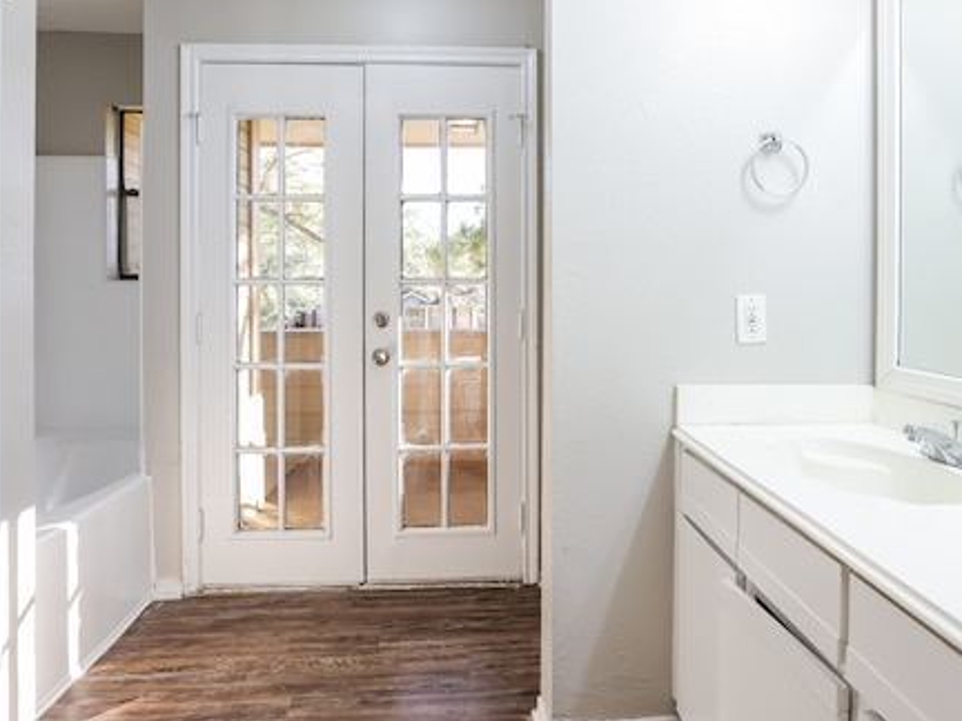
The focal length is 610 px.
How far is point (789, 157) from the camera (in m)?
1.61
